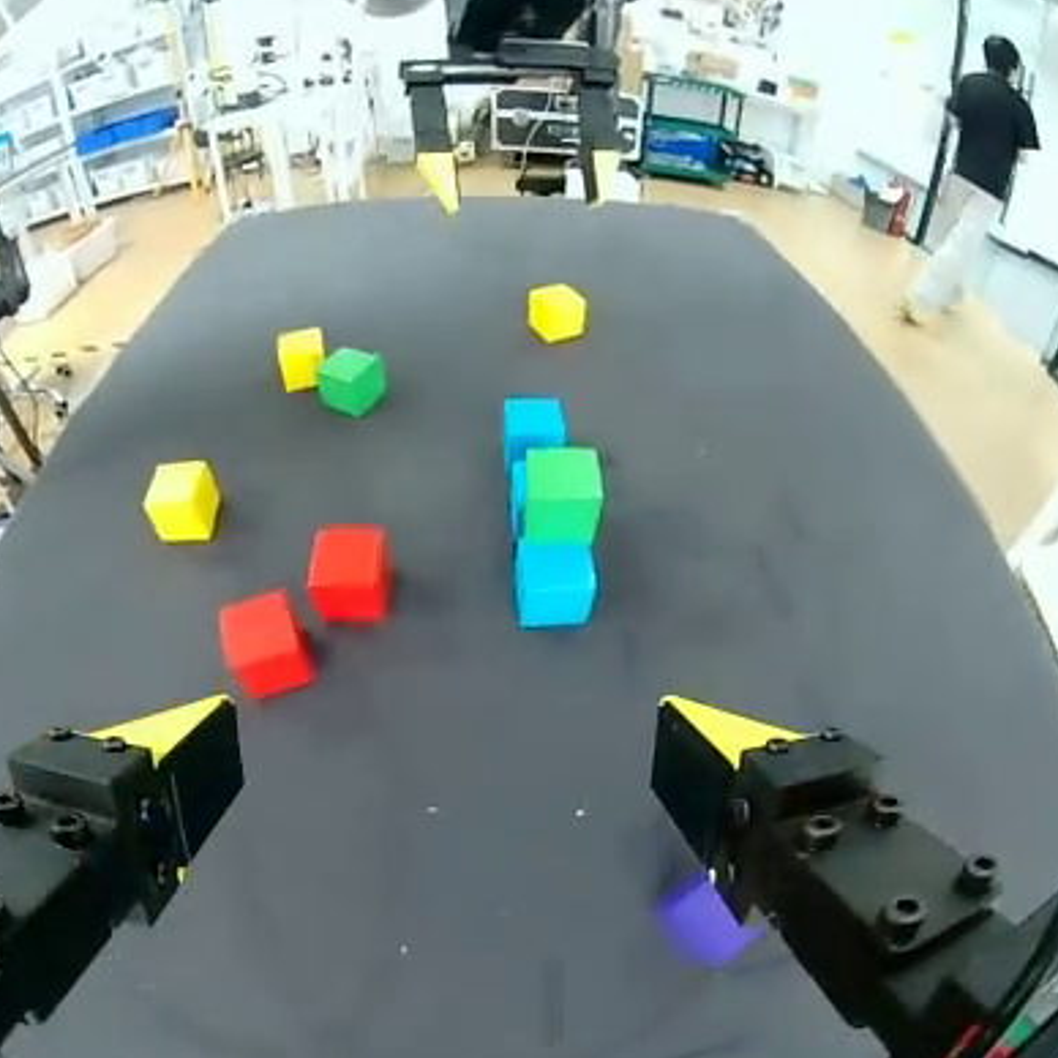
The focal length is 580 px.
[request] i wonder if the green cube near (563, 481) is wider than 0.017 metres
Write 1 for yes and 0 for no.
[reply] 1
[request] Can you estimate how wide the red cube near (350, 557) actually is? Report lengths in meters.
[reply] 0.034 metres
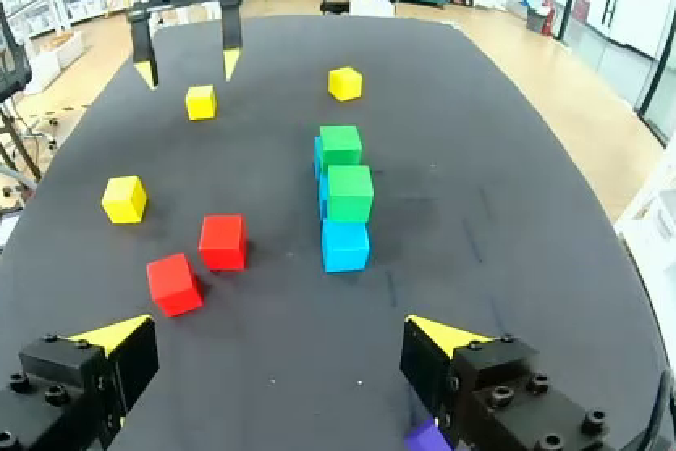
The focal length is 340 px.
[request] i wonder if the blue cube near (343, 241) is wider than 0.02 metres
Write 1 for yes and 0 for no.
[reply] 1
